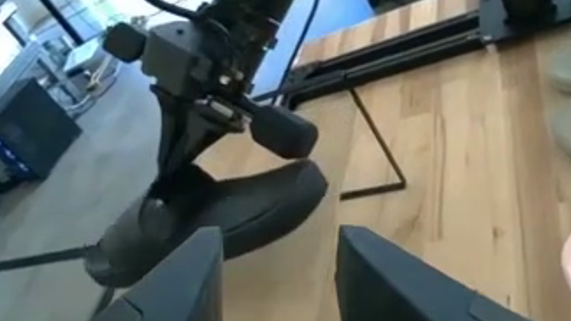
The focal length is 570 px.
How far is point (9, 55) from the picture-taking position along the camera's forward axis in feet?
12.26

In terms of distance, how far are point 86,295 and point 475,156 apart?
204.0 cm

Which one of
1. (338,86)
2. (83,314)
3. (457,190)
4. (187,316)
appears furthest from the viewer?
(83,314)

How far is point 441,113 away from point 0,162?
11.021 ft

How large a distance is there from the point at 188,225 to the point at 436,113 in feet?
1.41

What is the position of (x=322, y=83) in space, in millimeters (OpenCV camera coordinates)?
(57, -126, 937)

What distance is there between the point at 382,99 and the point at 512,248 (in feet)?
1.11

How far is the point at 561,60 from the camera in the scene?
0.69 m

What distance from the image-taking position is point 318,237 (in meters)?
0.71

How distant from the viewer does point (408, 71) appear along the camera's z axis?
0.87 metres

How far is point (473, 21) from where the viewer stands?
84.8 centimetres

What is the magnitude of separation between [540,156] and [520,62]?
0.18 m

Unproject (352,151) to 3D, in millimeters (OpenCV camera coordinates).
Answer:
(90, -12, 799)

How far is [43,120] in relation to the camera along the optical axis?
11.372 feet

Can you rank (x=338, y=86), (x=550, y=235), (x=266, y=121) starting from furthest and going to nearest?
(x=338, y=86), (x=550, y=235), (x=266, y=121)

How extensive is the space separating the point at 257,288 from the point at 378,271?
63.5cm

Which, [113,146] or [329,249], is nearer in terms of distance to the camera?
[329,249]

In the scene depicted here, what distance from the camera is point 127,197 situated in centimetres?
275.6

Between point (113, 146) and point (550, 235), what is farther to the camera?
point (113, 146)

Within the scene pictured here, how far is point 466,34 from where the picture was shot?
83.2 cm

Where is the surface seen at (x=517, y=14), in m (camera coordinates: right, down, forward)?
(0.304, -0.193, 0.779)

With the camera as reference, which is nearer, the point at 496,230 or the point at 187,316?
the point at 187,316

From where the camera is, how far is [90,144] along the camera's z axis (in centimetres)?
343.7
